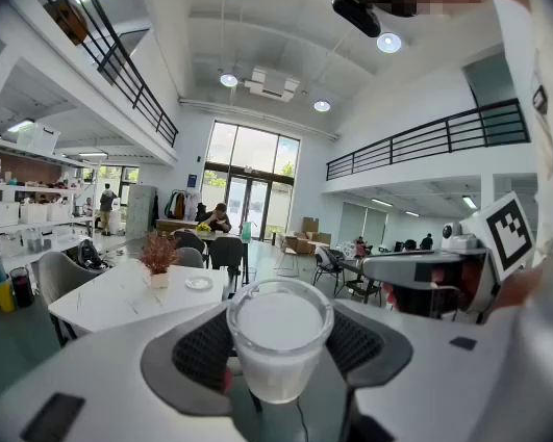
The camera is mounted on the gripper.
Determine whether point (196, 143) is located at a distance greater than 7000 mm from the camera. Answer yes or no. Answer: no
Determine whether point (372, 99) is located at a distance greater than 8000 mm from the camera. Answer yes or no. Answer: no
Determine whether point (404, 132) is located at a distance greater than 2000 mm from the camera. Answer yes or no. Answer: yes
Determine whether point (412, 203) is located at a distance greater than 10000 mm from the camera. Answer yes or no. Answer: no
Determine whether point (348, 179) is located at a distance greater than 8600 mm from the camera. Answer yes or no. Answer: no
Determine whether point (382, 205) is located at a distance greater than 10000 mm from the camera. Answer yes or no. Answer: no
